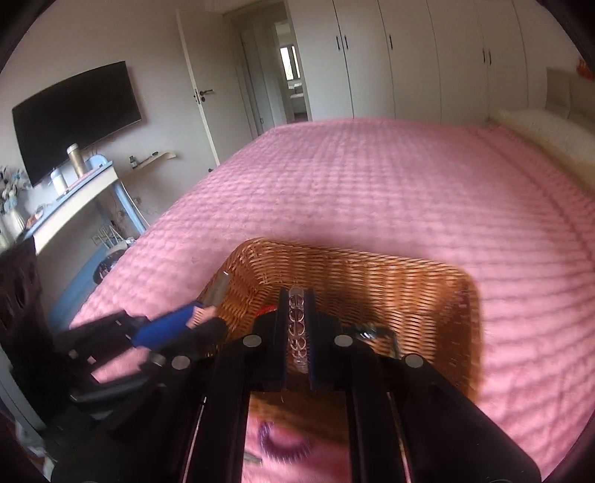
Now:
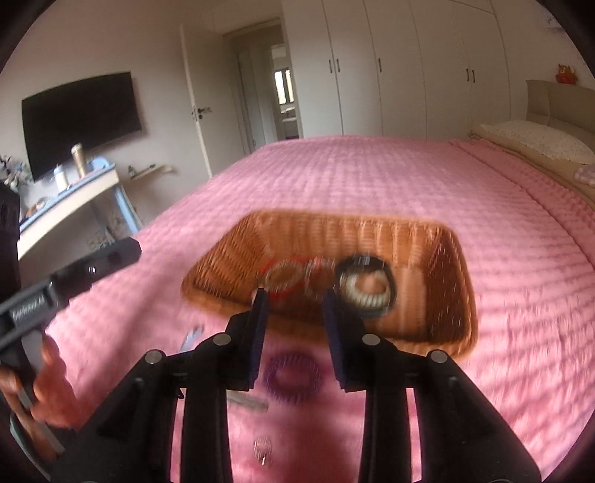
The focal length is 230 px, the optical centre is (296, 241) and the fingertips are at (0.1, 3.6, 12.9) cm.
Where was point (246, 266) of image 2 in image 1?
[240, 306]
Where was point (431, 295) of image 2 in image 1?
[439, 354]
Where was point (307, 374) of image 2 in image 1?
[298, 438]
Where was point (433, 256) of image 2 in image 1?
[449, 304]
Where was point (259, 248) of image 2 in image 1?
[255, 281]
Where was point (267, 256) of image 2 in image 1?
[264, 292]
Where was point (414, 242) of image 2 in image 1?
[430, 288]
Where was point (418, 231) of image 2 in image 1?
[435, 277]
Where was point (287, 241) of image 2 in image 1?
[286, 274]
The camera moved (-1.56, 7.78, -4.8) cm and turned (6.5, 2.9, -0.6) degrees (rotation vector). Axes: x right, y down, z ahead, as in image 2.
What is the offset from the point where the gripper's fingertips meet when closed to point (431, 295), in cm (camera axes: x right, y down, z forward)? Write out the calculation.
In image 1: (439, 354)
Lens distortion: too large to triangulate
Depth ≈ 22.3 cm
Right of the camera ≈ 15.3 cm
Down from the camera ≈ 6.2 cm
From the fingertips = (right, down, depth) - fingertips = (15.3, 6.2, 22.3) - (0.1, 3.6, 12.9) = (15.2, 2.6, 9.4) cm
Between the fingers? no
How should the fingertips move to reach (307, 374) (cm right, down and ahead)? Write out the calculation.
In image 1: (298, 438)
Lens distortion: too large to triangulate
Depth ≈ 18.6 cm
Right of the camera ≈ 1.0 cm
Down from the camera ≈ 12.2 cm
From the fingertips = (right, down, depth) - fingertips = (1.0, 12.2, 18.6) - (0.1, 3.6, 12.9) = (0.9, 8.6, 5.7) cm
Between the fingers? no
